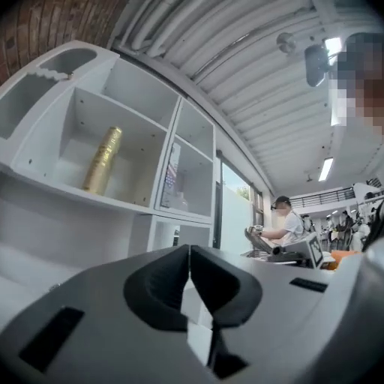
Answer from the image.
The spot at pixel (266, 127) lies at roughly 1.62 meters from the camera.
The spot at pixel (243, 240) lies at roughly 2.28 meters from the camera.
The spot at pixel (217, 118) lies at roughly 1.41 meters from the camera.
